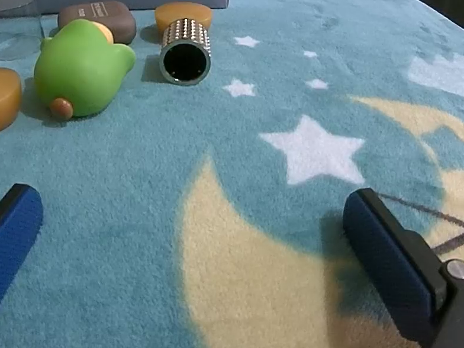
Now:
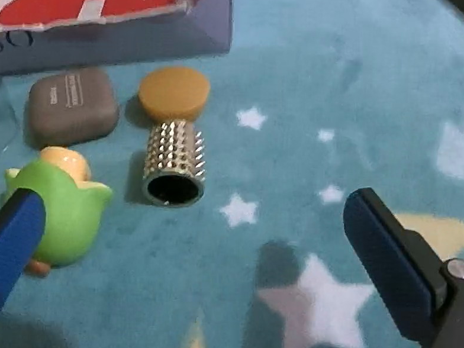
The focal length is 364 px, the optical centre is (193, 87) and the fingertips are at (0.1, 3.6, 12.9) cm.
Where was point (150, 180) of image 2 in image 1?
[166, 51]
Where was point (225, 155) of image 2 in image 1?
[226, 58]
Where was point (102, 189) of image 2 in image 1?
[128, 51]
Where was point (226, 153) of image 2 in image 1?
[227, 57]
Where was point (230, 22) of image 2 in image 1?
out of view
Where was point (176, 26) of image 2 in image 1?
out of view
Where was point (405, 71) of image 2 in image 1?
[377, 28]
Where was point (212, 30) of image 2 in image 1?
out of view
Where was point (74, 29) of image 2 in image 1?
out of view
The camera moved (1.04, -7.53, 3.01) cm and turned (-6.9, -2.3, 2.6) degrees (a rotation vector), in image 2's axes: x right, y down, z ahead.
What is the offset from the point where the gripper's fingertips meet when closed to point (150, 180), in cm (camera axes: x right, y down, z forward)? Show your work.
Match in image 1: (166, 51)
Lens distortion: small
Corrected for the turn = (166, 51) rotated by (6.9, 2.3, -2.6) degrees = (178, 7)
Parallax in y = 7 - 180 = -173 px
Pixels from centre = 7 - 87 = -80 px
Depth = (focal length * move down - pixels from centre * move ahead) / parallax = (364 * (-7.53) - (-80) * 3.01) / (-173) = (-2740.92 - (-240.8)) / (-173) = -2500.12 / (-173) = 14.5 cm
Right of the camera = (x - centre x) * depth / focal length = (150 - 193) * 14.5 / 364 = -1.7 cm
Down from the camera = (y - centre y) * depth / focal length = (180 - 87) * 14.5 / 364 = 3.7 cm
From the fingertips = (right, down, depth) - fingertips = (-1.7, 3.7, 14.5) - (0.1, 3.6, 12.9) = (-1.8, 0.1, 1.6) cm
Is that point where the fingertips would close? maybe
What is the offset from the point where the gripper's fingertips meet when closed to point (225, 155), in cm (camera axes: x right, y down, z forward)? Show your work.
Match in image 1: (226, 58)
Lens distortion: small
Corrected for the turn = (226, 58) rotated by (6.9, 2.3, -2.6) degrees = (239, 11)
Parallax in y = 11 - 155 = -144 px
Pixels from centre = 11 - 87 = -76 px
Depth = (focal length * move down - pixels from centre * move ahead) / parallax = (364 * (-7.53) - (-76) * 3.01) / (-144) = (-2740.92 - (-228.76)) / (-144) = -2512.16 / (-144) = 17.4 cm
Right of the camera = (x - centre x) * depth / focal length = (225 - 193) * 17.4 / 364 = 1.5 cm
Down from the camera = (y - centre y) * depth / focal length = (155 - 87) * 17.4 / 364 = 3.3 cm
From the fingertips = (right, down, depth) - fingertips = (1.5, 3.3, 17.4) - (0.1, 3.6, 12.9) = (1.4, -0.3, 4.5) cm
Is that point where the fingertips would close? no
